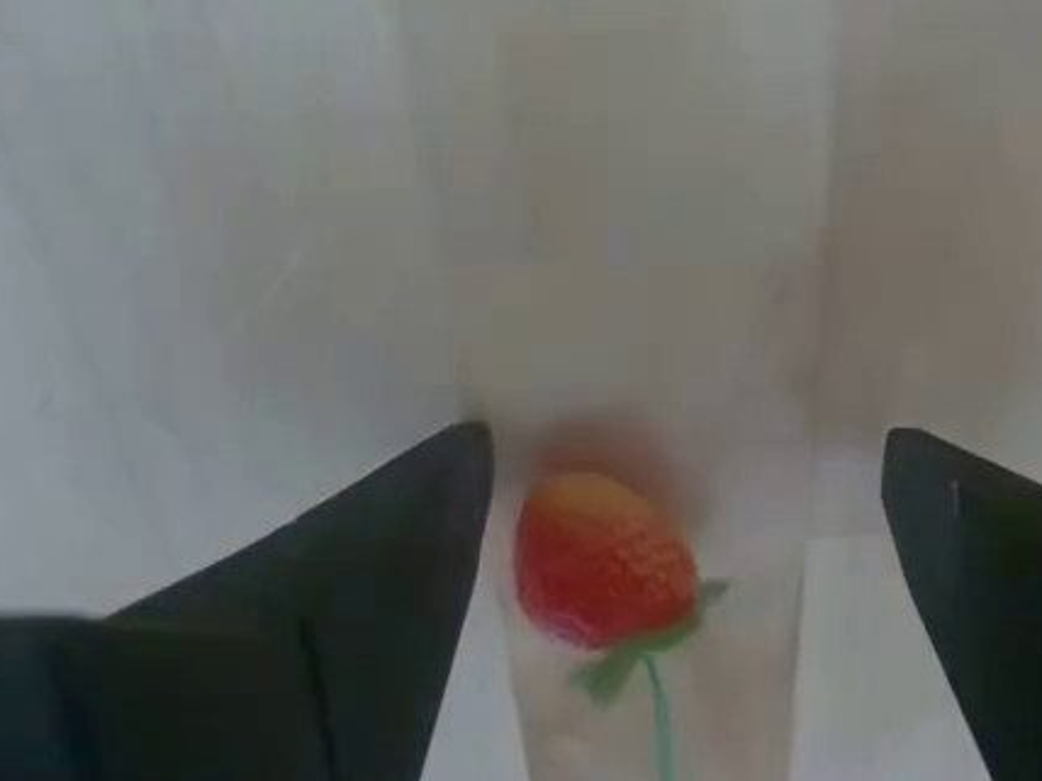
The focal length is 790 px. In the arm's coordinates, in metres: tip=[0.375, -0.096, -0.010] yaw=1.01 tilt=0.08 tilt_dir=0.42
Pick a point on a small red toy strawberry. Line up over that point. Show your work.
Small red toy strawberry: pixel (607, 560)
Where the gripper would land: (683, 487)
Error right in the image ≈ -0.011 m
Error up in the image ≈ -0.001 m
Image right, in the arm's axes = (cos(yaw), sin(yaw)) = (cos(1.01), sin(1.01)) = (0.532, 0.847)
Image up, in the arm's axes = (-sin(yaw), cos(yaw)) = (-0.847, 0.532)
Move = error right × image right + error up × image up = -0.011 × (0.532, 0.847) + (-0.001) × (-0.847, 0.532) = (-0.005, -0.010) m
New position = tip + move = (0.375, -0.096) + (-0.005, -0.010) = (0.370, -0.106) m
Distance to move = √((-0.005)² + (-0.010)²) = 0.011 m
Lined up before the move (within 0.02 m)? 0.011 < 0.02, so yes
